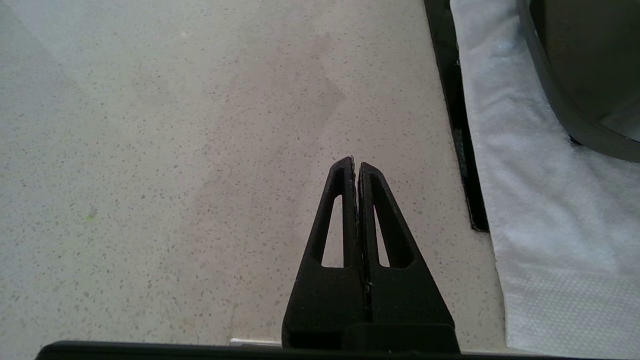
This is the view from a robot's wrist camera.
1. Find a white cloth and give the pixel.
(x=550, y=225)
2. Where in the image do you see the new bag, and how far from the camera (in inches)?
New bag not visible.
3. please estimate depth for point (x=488, y=192)
No need to be exact.
Approximately 12 in.
4. How much is the distance from point (x=530, y=321) to point (x=605, y=262)? No need to be exact.
Approximately 3 in.
